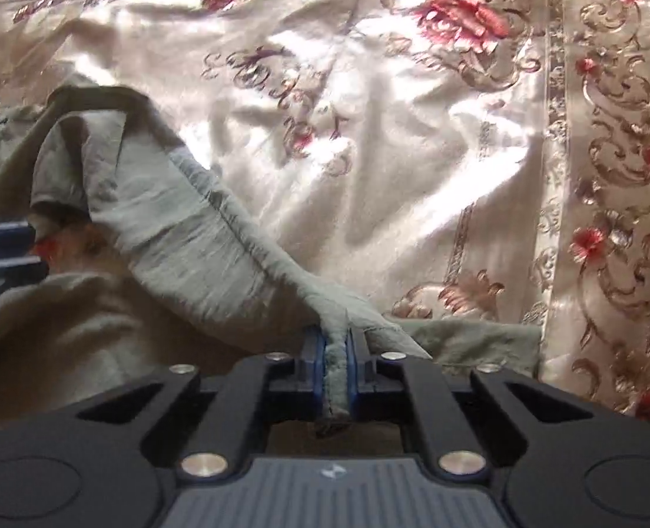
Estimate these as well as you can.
**Question:** how far away is pixel (630, 286) from the camera in this shot
(in cm) Tell me briefly.
**Answer:** The camera is 20.7 cm from pixel (630, 286).

**Question:** Which of the two, pixel (551, 507) or pixel (341, 143), is further from the camera? Tell me briefly.
**Answer:** My answer is pixel (341, 143).

**Question:** Which of pixel (457, 202) and pixel (46, 16) is the camera farther from? Tell me briefly.
**Answer:** Pixel (46, 16) is the more distant one.

**Question:** If I'm looking through this camera, how far away is pixel (163, 322), in cm? Tell me briefly.
**Answer:** Approximately 25.6 cm.

